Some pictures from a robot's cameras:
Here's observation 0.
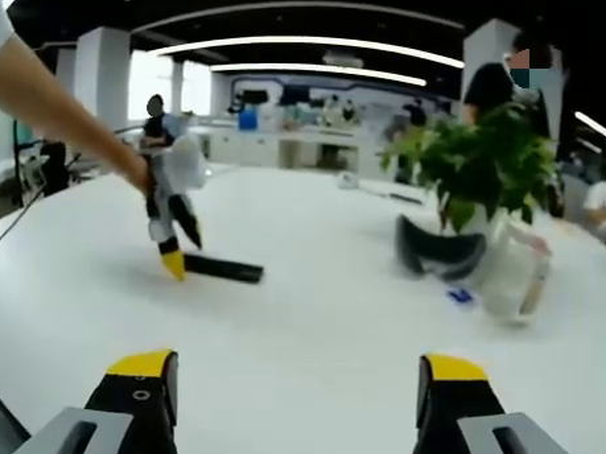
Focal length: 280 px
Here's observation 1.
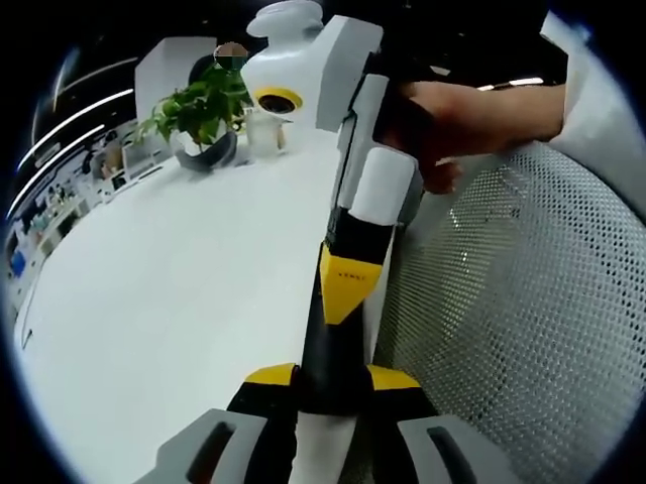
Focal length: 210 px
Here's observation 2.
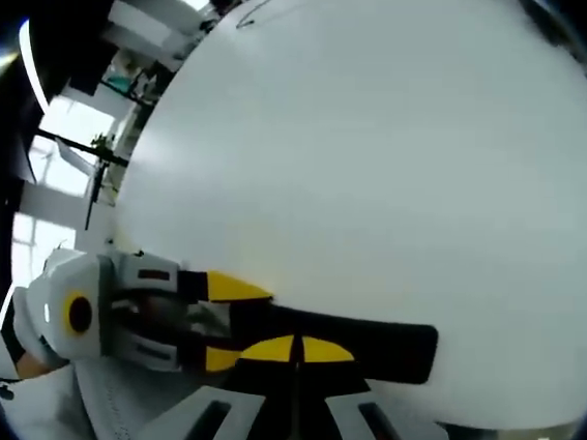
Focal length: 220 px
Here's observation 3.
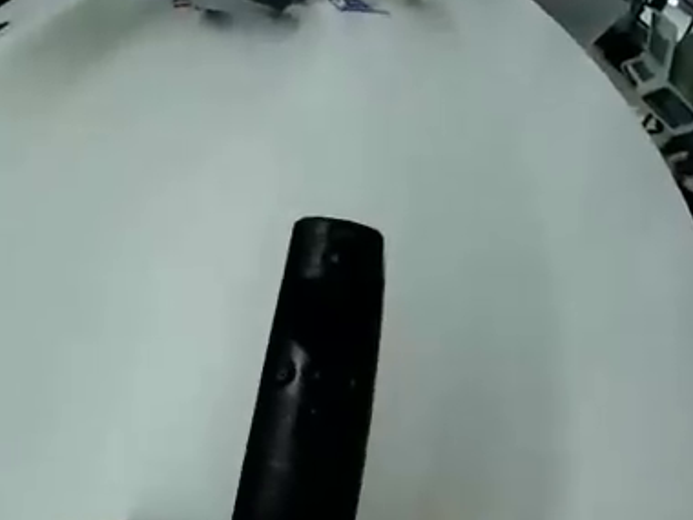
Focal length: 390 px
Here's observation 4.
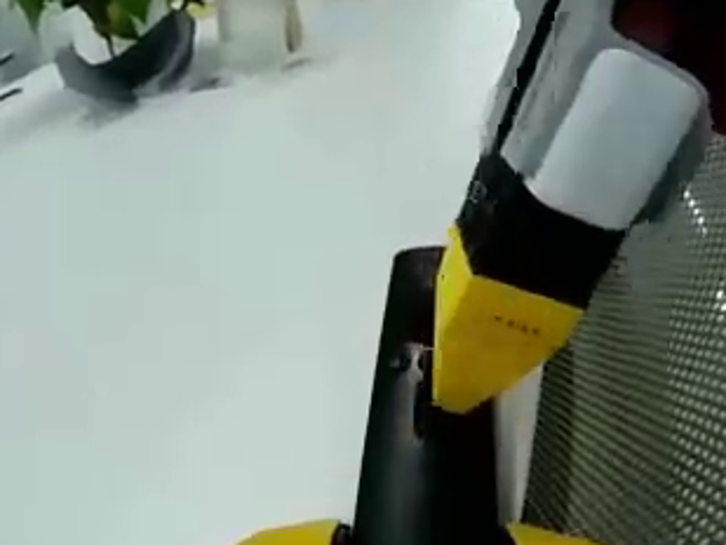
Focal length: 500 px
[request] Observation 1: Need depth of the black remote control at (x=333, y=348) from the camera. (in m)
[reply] roughly 0.11 m
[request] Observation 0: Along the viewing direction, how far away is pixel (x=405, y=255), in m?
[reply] roughly 0.45 m
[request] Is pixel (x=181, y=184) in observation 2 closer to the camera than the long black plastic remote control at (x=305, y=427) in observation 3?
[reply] no
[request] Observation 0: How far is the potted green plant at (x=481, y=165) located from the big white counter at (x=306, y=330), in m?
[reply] roughly 0.38 m
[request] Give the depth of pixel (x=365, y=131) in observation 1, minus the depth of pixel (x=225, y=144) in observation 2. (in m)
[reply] -0.19 m
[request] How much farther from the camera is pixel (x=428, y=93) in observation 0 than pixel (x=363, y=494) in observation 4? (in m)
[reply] 3.56 m
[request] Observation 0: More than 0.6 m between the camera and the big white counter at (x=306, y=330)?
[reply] no
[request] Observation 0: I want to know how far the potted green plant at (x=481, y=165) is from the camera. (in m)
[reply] roughly 0.39 m
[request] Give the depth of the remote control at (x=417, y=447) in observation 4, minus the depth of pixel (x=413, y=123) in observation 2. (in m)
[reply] -0.02 m
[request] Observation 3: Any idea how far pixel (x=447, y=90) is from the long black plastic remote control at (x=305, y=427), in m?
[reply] roughly 0.27 m
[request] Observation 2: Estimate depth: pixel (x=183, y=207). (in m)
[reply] roughly 0.28 m
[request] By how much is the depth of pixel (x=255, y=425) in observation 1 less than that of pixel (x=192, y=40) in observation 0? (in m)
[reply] 3.51 m
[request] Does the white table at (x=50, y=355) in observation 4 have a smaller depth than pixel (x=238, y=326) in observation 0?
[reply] yes
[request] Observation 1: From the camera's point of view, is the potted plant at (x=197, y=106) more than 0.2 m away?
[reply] yes
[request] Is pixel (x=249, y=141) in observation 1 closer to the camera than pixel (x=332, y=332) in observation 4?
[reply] no
